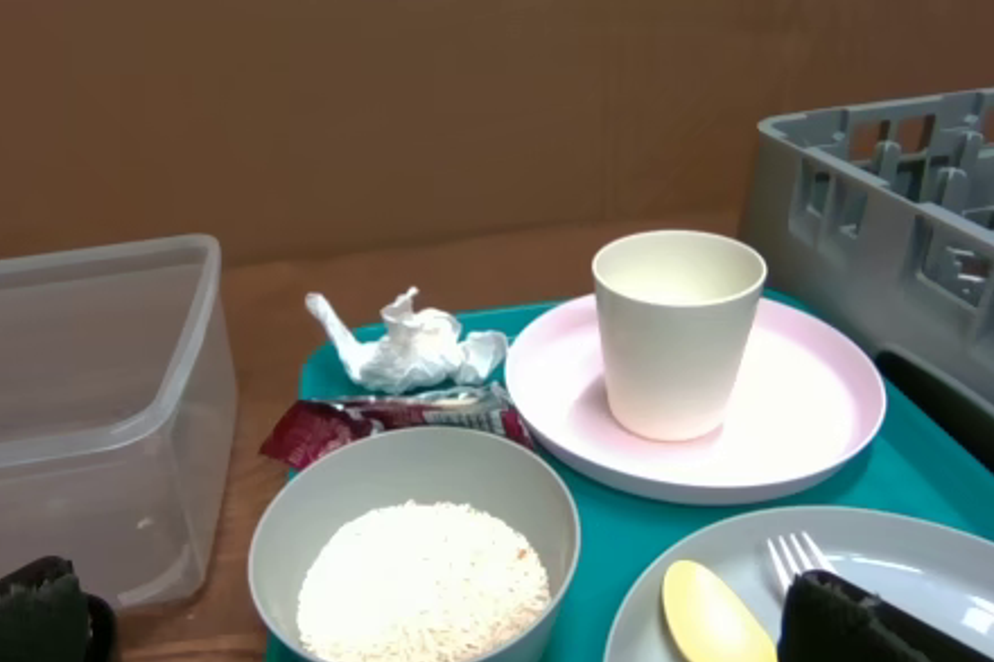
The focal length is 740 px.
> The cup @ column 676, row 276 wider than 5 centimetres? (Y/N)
Y
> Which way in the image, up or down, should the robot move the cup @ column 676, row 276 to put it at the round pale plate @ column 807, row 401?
down
